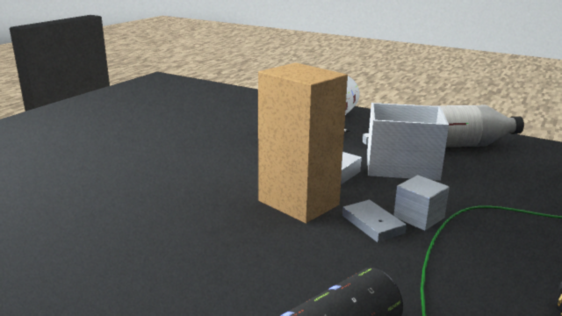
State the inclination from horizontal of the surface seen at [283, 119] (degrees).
~90°
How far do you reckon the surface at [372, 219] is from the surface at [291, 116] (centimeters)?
~15.9 cm
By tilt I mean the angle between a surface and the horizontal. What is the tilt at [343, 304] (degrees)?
~19°
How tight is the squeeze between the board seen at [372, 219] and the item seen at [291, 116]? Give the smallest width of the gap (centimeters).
~1.9 cm
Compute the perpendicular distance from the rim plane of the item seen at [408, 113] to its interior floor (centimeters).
~8.3 cm
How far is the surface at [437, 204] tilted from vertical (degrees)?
~0°
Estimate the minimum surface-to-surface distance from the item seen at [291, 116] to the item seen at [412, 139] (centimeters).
~10.2 cm
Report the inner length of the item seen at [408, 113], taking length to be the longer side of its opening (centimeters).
~9.8 cm
